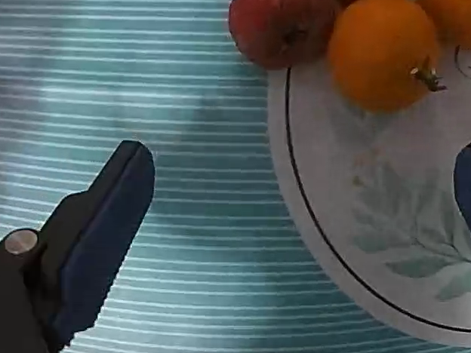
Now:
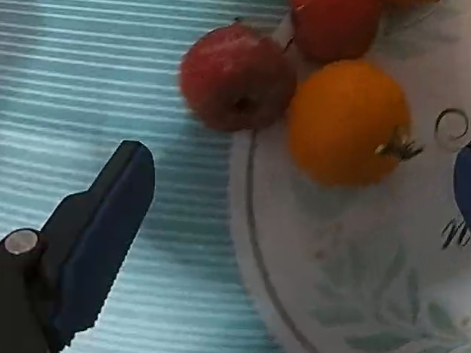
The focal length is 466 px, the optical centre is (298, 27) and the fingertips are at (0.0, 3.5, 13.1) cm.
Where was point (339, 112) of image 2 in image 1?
[372, 37]
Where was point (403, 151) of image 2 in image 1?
[430, 83]
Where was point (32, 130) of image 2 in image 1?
[79, 85]
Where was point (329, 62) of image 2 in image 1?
out of view
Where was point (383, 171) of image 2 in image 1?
[414, 98]
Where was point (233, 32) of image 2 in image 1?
out of view
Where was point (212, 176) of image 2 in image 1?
[253, 112]
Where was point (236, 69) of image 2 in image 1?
[283, 3]
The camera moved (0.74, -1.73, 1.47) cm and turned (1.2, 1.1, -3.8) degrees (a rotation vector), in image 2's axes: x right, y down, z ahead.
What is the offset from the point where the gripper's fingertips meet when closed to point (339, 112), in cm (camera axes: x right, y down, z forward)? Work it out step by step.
Same point in image 1: (372, 37)
Lens distortion: small
Without the rotation = (372, 37) rotated by (-1.2, -1.1, 3.8) degrees = (362, 51)
Parallax in y = 51 - 112 = -61 px
Pixels from centre = 51 - 27 = 24 px
Depth = (focal length × move down - pixels from centre × move ahead) / parallax = (466 × (-1.73) - 24 × 1.47) / (-61) = (-806.18 - 35.28) / (-61) = -841.46 / (-61) = 13.8 cm
Right of the camera = (x - centre x) × depth / focal length = (339 - 298) × 13.8 / 466 = 1.2 cm
Down from the camera = (y - centre y) × depth / focal length = (112 - 27) × 13.8 / 466 = 2.5 cm
Offset = (right, down, depth) - fingertips = (1.2, 2.5, 13.8) - (0.0, 3.5, 13.1) = (1.2, -1.0, 0.7) cm
Between the fingers? maybe
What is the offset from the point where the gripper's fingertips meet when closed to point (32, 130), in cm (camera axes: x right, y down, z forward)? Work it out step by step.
Same point in image 1: (79, 85)
Lens distortion: too large to triangulate
Depth ≈ 14.3 cm
Right of the camera ≈ -9.5 cm
Down from the camera ≈ 3.7 cm
Offset = (right, down, depth) - fingertips = (-9.5, 3.7, 14.3) - (0.0, 3.5, 13.1) = (-9.5, 0.2, 1.2) cm
Between the fingers? no
